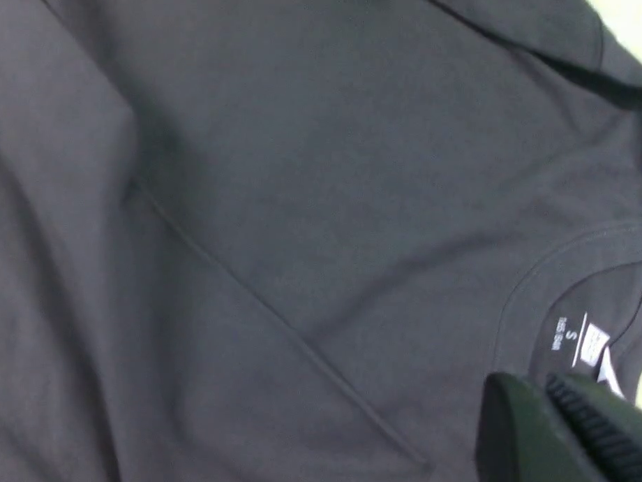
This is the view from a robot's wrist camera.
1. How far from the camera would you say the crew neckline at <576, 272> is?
38.9 centimetres
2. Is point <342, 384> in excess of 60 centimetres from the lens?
no
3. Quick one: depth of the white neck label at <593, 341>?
37.9 centimetres
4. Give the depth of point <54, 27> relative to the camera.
33.5 centimetres
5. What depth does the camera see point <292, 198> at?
35.2 centimetres
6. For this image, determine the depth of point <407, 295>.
35.8 centimetres
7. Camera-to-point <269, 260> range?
34.1 centimetres
